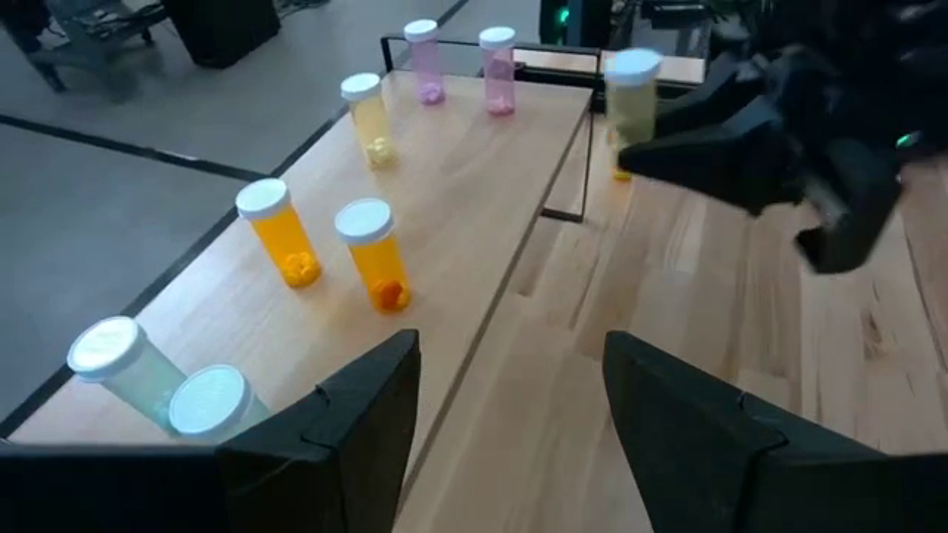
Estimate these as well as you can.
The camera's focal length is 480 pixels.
1. Find how much the yellow medicine bottle at (x=360, y=88) is above or below the end effector axis, per the wrist camera. No need to be exact.
Up 6 centimeters.
2. What's the distance between the gripper's fingertips and the translucent orange bottle at (x=264, y=206)? No need to be exact.
18 centimeters.
3. Along the gripper's pointing direction, how far is the fingertip plane from the yellow medicine bottle at (x=360, y=88)? No need to be exact.
24 centimeters.
4. Could you tell me how far to the left or right the yellow medicine bottle at (x=360, y=88) is from the fingers? No need to be exact.
Left 9 centimeters.
